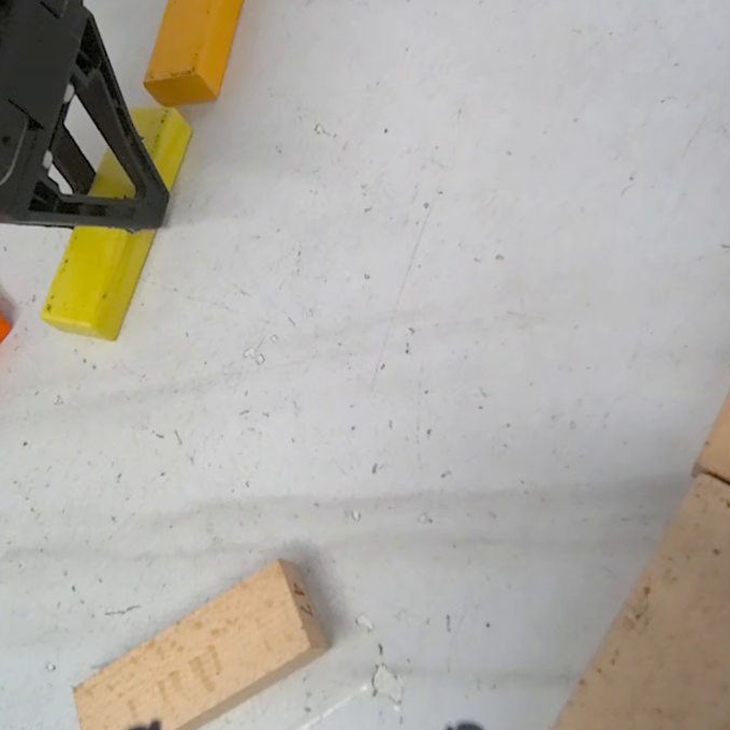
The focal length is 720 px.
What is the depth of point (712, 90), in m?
0.212
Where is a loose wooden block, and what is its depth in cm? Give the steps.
Pixel: (201, 657)
Opposite edges: (169, 628), (220, 714)
Span in pixels = √((220 − 169)² + (714 − 628)²) = 100 px
True span ≈ 2.6 cm
Depth = focal length × true span / span in pixels = 720 × 2.6 / 100 = 18.7 cm
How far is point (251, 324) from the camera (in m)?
0.251
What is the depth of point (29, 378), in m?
0.287
